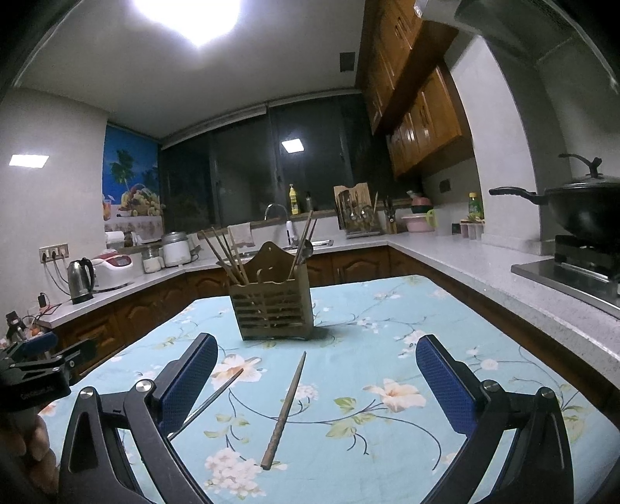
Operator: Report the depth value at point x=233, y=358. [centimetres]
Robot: 38.6 centimetres.
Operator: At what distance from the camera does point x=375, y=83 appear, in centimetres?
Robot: 133.5 centimetres.
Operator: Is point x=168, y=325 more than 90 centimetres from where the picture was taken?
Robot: No.
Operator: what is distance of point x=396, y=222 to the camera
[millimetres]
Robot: 1785 millimetres.
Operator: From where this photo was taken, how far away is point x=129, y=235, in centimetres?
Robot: 157.8 centimetres.
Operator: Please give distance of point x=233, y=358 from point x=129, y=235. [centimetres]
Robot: 191.8 centimetres.
